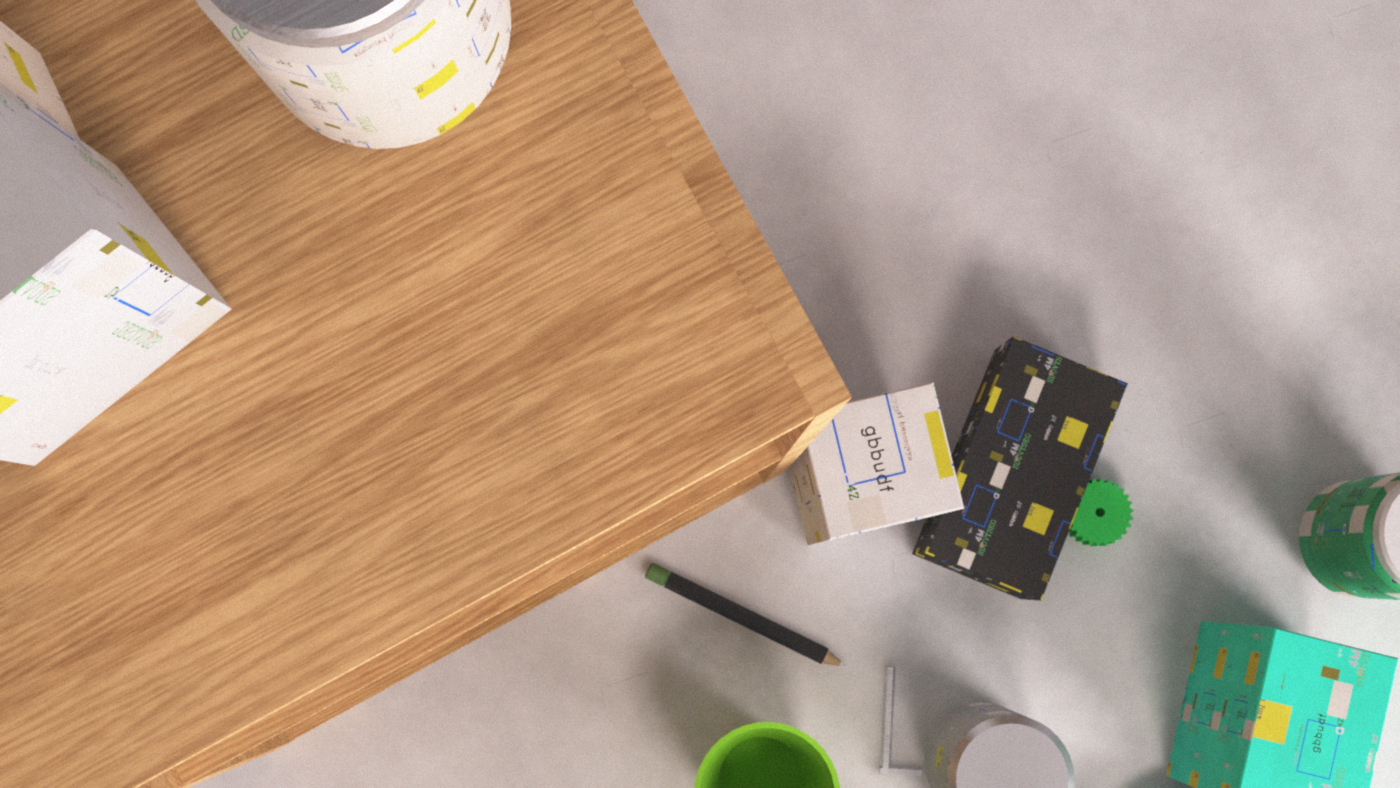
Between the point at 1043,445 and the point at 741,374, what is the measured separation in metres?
0.493

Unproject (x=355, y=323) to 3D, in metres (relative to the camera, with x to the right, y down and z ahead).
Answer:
(-0.115, -0.024, 0.737)

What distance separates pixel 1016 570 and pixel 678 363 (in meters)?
0.499

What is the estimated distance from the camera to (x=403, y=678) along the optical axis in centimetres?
124.7

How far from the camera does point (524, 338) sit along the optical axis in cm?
73.7

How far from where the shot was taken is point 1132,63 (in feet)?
4.239

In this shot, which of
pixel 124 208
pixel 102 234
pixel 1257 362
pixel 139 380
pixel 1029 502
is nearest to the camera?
pixel 102 234

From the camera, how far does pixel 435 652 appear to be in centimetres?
124.8

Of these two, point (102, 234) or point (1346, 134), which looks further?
point (1346, 134)

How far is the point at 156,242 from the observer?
67.7 centimetres

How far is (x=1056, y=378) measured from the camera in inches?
47.23

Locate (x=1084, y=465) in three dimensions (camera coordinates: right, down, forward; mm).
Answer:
(209, 39, 1196)

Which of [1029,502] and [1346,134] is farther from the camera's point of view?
[1346,134]

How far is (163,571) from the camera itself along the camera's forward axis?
0.730 meters

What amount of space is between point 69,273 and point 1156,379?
0.817 meters

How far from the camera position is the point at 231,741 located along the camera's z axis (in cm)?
98.5

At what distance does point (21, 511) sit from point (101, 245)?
0.181 metres
